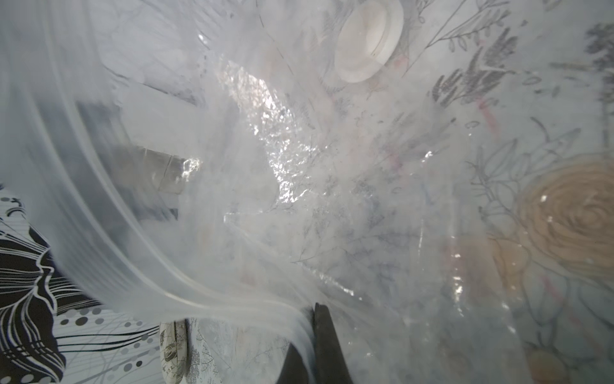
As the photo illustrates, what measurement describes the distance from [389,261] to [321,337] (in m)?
0.07

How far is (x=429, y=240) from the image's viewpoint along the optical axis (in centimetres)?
11.6

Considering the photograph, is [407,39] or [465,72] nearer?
[465,72]

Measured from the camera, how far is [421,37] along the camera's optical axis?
135mm

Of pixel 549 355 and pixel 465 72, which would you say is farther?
pixel 465 72

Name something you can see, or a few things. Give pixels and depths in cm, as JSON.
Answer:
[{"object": "vacuum bag", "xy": [299, 166], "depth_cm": 20.9}]

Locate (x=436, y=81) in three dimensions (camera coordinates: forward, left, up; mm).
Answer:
(125, -72, 60)

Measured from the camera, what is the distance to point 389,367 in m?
0.12

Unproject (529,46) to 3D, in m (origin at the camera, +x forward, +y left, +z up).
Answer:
(0.097, -0.098, 0.061)

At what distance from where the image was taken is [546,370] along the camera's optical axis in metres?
0.08

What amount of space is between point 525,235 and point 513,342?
41 mm

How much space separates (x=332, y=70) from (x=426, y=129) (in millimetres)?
107

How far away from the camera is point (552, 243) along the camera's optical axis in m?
0.08

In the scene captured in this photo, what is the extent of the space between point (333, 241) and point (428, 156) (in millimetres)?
85

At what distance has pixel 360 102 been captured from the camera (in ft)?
0.54

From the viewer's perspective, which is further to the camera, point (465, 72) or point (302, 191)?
point (302, 191)

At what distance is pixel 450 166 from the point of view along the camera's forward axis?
0.373 feet

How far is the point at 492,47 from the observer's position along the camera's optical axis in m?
0.11
